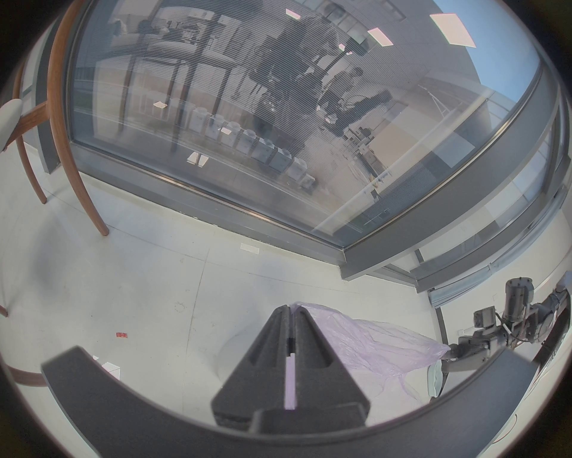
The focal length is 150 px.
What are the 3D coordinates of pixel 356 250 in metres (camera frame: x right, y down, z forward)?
(0.356, 0.107, 0.737)

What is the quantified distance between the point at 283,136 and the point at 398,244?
598 mm

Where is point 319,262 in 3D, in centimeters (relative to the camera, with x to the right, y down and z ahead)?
(16.9, 16.7, 76.0)

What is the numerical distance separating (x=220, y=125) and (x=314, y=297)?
0.702 metres

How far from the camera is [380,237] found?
0.643 meters

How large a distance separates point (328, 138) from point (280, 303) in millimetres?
555

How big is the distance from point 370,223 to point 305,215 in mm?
311

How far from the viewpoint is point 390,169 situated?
0.448 meters

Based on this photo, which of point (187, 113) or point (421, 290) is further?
point (421, 290)

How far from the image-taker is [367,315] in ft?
2.407

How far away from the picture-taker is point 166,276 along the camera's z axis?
1.138ft

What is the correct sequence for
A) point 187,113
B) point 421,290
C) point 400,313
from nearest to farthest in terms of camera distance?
point 187,113
point 400,313
point 421,290

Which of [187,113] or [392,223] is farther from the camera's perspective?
[392,223]

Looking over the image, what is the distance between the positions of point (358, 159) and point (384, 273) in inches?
37.32

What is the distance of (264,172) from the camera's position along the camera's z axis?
1.553 ft

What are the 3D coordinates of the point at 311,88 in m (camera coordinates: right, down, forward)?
(0.060, -0.335, 0.286)

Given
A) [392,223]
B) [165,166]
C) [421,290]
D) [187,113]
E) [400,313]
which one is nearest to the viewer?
[187,113]

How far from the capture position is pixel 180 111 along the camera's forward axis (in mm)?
300

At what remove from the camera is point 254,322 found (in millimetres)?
432

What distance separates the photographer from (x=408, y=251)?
21.26 inches

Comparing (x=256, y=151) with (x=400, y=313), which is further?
(x=400, y=313)

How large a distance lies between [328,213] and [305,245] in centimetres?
17.8

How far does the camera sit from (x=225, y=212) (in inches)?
20.69
